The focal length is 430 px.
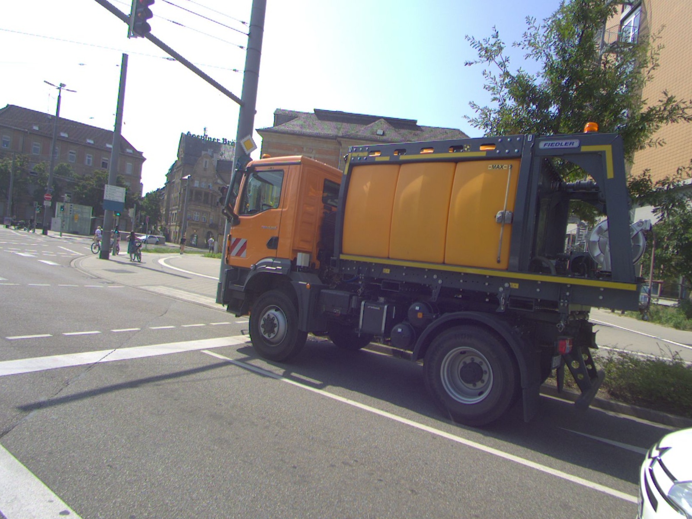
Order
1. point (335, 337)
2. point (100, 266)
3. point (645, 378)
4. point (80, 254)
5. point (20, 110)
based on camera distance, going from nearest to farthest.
point (645, 378), point (335, 337), point (100, 266), point (80, 254), point (20, 110)

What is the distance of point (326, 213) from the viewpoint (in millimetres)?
6720

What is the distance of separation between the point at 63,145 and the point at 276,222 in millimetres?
90089

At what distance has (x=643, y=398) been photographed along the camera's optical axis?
6.01m

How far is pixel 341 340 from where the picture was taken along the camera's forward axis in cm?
800

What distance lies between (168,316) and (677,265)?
24692mm

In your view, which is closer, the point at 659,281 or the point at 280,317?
the point at 659,281

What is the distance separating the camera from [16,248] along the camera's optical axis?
75.7 ft

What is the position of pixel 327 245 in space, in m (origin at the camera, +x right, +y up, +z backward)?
(-0.29, 0.21, -6.60)

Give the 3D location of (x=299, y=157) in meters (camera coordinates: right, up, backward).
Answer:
(-0.68, 1.46, -6.45)

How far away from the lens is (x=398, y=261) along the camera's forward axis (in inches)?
203

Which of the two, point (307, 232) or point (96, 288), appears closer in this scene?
point (307, 232)

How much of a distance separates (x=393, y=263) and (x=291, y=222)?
187 centimetres

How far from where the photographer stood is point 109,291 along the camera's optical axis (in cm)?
1190

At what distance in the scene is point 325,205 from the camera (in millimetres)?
6871

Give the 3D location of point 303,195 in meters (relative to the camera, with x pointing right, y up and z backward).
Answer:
(-0.63, 0.92, -6.41)

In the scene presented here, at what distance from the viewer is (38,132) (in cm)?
7714

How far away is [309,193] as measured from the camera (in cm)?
653

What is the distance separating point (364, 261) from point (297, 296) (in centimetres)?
161

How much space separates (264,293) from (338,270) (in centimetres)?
201

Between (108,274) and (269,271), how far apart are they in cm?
1282

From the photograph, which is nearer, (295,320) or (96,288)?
(295,320)

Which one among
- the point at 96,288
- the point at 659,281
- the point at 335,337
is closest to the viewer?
the point at 659,281
